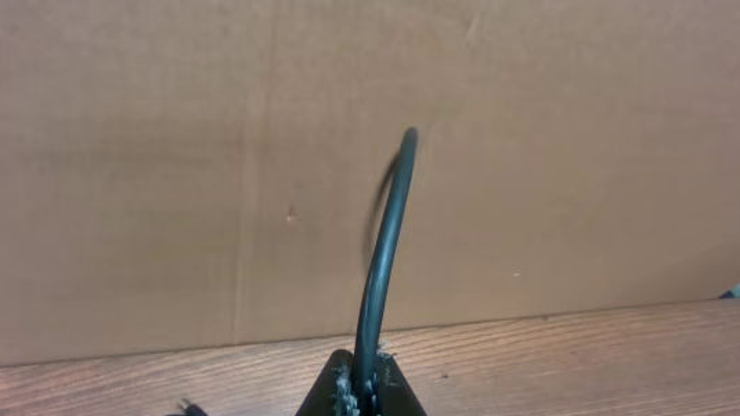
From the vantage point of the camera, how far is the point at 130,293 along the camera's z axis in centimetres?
43.0

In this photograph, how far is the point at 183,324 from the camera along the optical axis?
0.48m

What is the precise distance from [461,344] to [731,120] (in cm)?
39.1

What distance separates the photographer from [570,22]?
315 millimetres

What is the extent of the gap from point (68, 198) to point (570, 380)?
0.61 m

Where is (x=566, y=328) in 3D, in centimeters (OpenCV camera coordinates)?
(29.1, 17.9, 66.2)

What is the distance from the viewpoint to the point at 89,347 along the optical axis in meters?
0.48

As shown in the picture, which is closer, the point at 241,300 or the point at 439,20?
the point at 439,20

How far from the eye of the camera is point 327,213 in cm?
40.7

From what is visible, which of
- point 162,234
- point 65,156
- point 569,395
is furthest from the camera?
point 569,395

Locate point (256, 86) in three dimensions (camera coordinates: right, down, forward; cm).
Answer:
(-7.5, -8.1, 30.0)

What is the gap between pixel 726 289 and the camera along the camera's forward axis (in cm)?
75.4

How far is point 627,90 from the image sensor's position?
0.37m

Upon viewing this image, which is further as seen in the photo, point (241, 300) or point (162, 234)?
point (241, 300)

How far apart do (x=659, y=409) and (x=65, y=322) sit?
2.405ft

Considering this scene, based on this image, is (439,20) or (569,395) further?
(569,395)

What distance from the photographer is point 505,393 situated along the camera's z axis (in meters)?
0.57

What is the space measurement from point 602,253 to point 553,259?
0.233 ft

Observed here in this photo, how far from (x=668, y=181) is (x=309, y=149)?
394 mm

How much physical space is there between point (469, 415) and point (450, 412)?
0.081ft

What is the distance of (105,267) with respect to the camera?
39.7 centimetres

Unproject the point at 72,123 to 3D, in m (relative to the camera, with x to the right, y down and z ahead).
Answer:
(-0.194, -0.055, 0.292)

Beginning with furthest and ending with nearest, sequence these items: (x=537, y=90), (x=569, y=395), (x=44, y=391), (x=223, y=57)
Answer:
(x=569, y=395), (x=44, y=391), (x=537, y=90), (x=223, y=57)
